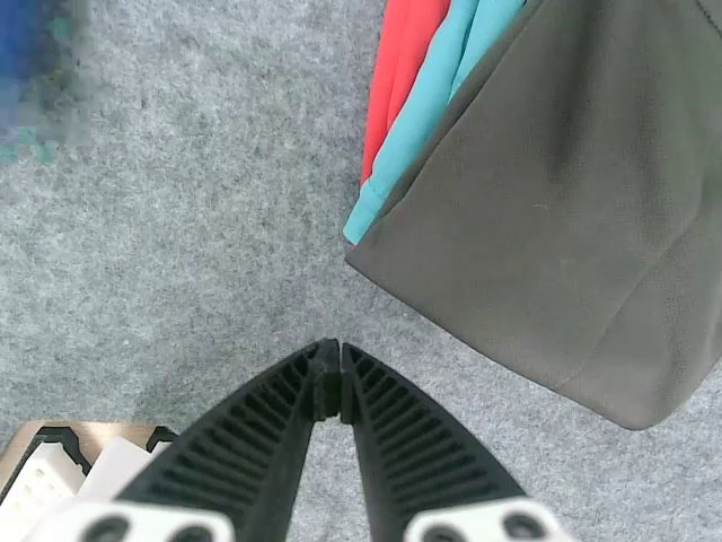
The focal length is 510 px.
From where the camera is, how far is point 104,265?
23.5 cm

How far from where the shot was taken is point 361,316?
25.9 cm

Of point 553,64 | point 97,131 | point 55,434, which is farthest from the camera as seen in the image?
point 55,434

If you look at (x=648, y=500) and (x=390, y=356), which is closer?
(x=390, y=356)

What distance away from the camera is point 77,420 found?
0.251 metres

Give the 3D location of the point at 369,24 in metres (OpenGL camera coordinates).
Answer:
(-0.001, 0.108, -0.223)

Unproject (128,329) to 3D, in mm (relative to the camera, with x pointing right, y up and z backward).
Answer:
(-117, -27, -244)

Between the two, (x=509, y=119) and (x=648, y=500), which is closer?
(x=509, y=119)

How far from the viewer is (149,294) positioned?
0.241 metres

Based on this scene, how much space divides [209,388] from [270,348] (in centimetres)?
3.7

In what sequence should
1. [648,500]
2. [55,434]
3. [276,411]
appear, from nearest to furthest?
[276,411] < [55,434] < [648,500]

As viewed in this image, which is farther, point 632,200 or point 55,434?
point 55,434

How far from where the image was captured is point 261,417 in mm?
101

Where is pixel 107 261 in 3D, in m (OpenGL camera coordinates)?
(-0.122, 0.005, -0.235)

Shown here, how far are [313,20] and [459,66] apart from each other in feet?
0.219

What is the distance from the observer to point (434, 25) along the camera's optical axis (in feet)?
0.682

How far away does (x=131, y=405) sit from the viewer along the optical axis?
25.3 cm

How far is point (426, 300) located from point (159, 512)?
0.147 metres

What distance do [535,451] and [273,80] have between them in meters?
0.243

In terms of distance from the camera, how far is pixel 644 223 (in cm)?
20.9

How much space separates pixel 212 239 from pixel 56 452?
5.19 inches

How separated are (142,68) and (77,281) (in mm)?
100

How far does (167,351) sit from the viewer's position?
24.9 cm
